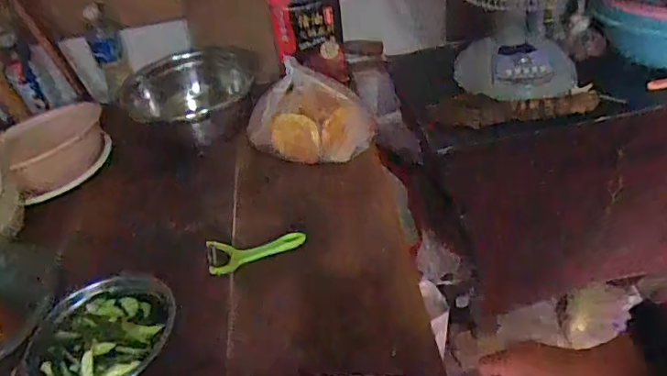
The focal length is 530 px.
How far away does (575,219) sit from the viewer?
3.994 feet

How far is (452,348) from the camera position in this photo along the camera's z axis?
142.2cm

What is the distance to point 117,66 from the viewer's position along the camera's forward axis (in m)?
1.21

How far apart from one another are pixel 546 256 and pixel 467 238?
200mm

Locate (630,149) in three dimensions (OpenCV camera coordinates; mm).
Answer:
(593, -78, 1063)

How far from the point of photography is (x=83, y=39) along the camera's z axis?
1.16 meters

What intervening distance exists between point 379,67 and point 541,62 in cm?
42.8

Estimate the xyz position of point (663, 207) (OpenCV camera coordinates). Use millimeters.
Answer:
(736, 44, 1187)

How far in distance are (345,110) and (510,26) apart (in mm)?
482

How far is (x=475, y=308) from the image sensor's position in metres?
1.42

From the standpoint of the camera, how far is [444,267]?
134.5 cm

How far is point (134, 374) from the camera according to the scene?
622 mm

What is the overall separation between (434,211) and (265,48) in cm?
55.0

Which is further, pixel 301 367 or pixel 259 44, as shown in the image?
pixel 259 44

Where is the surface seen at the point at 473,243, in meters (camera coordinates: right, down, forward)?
(0.337, 0.134, 1.284)

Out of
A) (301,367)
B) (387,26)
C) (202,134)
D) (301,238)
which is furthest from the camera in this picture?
(387,26)

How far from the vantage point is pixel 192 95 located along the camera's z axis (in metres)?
1.15

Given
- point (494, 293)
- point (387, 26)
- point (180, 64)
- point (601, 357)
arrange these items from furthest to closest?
point (494, 293), point (387, 26), point (180, 64), point (601, 357)

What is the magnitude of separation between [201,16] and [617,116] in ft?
2.92

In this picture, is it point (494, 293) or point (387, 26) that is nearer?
point (387, 26)

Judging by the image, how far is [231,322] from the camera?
691mm

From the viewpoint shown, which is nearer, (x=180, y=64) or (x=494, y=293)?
(x=180, y=64)

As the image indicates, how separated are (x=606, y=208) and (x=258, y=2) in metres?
0.88
